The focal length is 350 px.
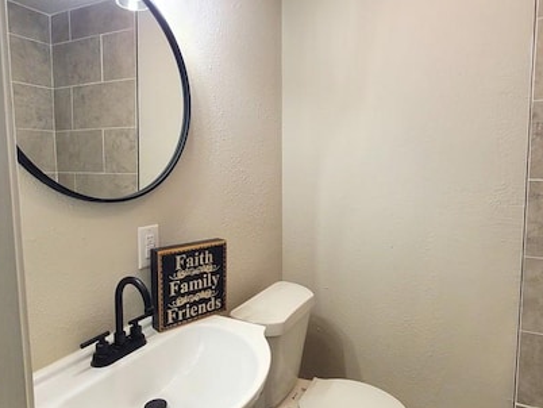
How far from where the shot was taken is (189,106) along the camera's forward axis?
3.95 feet

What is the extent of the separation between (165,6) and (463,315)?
5.35ft

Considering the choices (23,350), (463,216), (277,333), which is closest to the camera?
(23,350)

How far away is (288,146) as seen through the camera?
181cm

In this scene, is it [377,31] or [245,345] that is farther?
[377,31]

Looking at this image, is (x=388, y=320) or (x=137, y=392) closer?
(x=137, y=392)

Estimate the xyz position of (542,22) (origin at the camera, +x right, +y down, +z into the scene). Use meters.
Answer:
(0.95, -0.64, 1.27)

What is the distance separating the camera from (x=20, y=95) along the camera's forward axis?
2.66 ft

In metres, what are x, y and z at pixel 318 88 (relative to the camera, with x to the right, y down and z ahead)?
(0.22, -0.56, 1.71)

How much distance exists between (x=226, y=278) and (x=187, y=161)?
453 millimetres

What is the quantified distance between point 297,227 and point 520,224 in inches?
36.8

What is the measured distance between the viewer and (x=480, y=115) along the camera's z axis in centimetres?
142

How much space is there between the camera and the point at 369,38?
158 cm

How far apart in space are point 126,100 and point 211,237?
57cm

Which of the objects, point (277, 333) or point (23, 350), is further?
point (277, 333)

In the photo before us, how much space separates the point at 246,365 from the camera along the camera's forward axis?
963 mm

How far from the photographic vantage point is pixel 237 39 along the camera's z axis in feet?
4.75

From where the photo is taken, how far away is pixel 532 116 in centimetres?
131

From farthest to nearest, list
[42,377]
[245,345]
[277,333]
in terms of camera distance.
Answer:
1. [277,333]
2. [245,345]
3. [42,377]

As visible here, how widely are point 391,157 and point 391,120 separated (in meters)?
0.16

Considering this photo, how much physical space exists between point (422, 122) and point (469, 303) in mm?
783

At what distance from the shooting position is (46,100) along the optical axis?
862 mm

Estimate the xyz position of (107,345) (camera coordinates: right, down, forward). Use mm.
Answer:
(-425, 364, 899)
